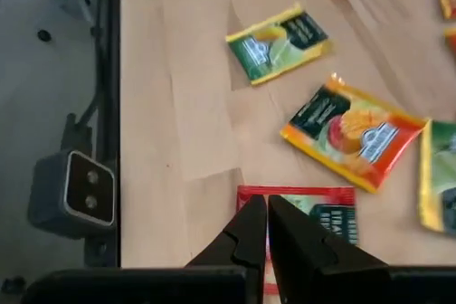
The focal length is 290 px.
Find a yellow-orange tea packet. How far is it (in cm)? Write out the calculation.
Pixel: (348, 128)
Endpoints: (307, 102), (397, 157)
Apparent span = √((397 - 307)² + (157 - 102)²) = 105 px
True span ≈ 7.3 cm
Depth = focal length · true span / apparent span = 290 · 7.3 / 105 = 20.2 cm
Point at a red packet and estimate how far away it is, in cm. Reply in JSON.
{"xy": [326, 204], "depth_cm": 18.3}
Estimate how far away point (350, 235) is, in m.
0.17
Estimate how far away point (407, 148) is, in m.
0.19
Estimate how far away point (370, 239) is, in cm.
17.1
